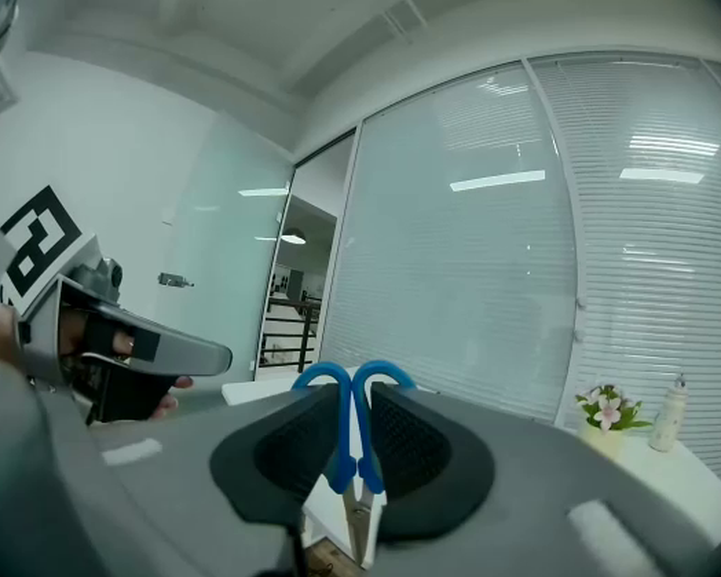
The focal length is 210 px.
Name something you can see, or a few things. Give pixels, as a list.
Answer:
- scissors (352, 442)

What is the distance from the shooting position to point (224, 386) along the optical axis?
0.47 metres

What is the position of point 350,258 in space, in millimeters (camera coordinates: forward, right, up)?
(1151, -58, 169)

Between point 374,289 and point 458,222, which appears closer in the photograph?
point 458,222

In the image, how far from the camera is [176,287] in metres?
1.20

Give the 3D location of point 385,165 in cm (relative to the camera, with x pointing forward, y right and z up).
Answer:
(108.2, 14.9, 70.3)

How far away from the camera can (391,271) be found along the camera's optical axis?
95.8cm

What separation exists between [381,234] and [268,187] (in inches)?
53.68

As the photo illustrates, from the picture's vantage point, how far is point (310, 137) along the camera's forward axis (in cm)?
176.8

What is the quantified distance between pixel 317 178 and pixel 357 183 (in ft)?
4.05

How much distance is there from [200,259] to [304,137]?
1.62 m

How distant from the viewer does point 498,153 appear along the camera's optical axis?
26.63 inches

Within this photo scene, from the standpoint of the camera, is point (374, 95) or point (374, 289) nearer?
point (374, 289)

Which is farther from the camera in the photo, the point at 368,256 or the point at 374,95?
the point at 374,95

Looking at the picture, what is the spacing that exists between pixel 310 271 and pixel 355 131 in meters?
2.65

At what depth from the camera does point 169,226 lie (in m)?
1.10

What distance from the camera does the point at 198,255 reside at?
1.31m

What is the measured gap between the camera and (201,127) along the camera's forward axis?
1105 mm
